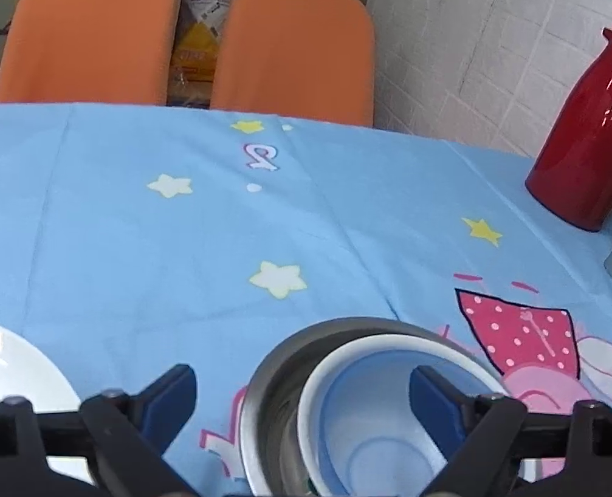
In three-dimensional space, how far apart are the surface at <527, 386> and the surface at <303, 56>? Round it. Tell me briefly.
Answer:
That's roughly 34 inches.
Please compute the straight-line distance between the surface at <244, 356> and the surface at <330, 223>. Round it. Tell me briefly.
Answer:
They're about 7 inches apart.
The surface at <564, 191> is how far from the surface at <249, 338>? Round it. Tell me briefly.
Answer:
Approximately 20 inches.
Give the depth of the surface at <244, 356> relative to the camera. Round it. Tell me briefly.
Answer:
Its depth is about 10 inches.
What distance separates the surface at <330, 223> from the camera? Round it. Tell me briefly.
Answer:
Somewhere near 15 inches.
distance camera the surface at <527, 386>
Round it. Tell me briefly.
Answer:
I'd say 11 inches.
